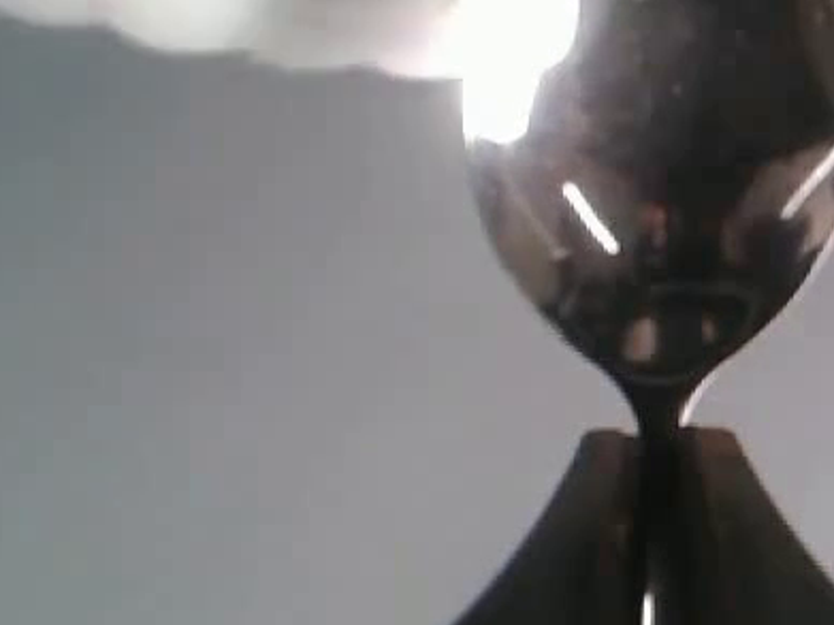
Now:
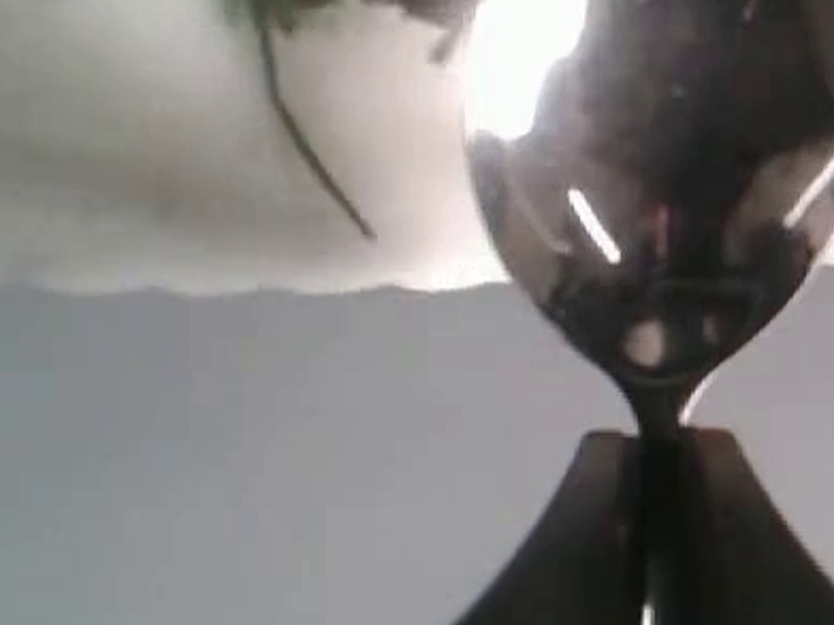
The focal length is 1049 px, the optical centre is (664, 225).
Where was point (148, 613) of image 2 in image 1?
[172, 511]
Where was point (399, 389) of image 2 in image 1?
[415, 288]
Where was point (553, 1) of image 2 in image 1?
moved
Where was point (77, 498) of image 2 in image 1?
[96, 399]
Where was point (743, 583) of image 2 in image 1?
on the gripper
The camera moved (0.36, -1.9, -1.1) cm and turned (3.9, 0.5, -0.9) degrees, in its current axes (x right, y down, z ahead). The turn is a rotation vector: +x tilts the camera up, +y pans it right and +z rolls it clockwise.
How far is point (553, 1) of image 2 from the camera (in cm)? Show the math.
Same point in image 1: it moved, so can't triangulate
Depth ≈ 10.4 cm
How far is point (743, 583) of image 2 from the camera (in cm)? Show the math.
Same point in image 1: it moves with the camera, so can't triangulate
Depth ≈ 8.3 cm
